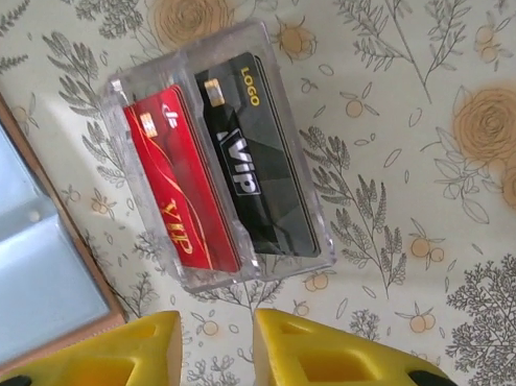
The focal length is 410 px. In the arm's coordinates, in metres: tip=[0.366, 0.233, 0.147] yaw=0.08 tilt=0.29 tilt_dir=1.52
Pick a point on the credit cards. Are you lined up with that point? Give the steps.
Credit cards: pixel (184, 185)
Going straight down, the gripper lands at: (207, 223)
Error right in the image ≈ -0.010 m
Error up in the image ≈ 0.017 m
Image right, in the arm's axes = (cos(yaw), sin(yaw)) = (cos(0.08), sin(0.08)) = (0.997, 0.080)
Image up, in the arm's axes = (-sin(yaw), cos(yaw)) = (-0.080, 0.997)
Move = error right × image right + error up × image up = -0.010 × (0.997, 0.080) + 0.017 × (-0.080, 0.997) = (-0.011, 0.016) m
Goal = tip + move = (0.366, 0.233) + (-0.011, 0.016) = (0.355, 0.249) m
Length of the move = √((-0.011)² + 0.016²) = 0.019 m
Lined up (within 0.02 m)? 0.019 < 0.02, so yes
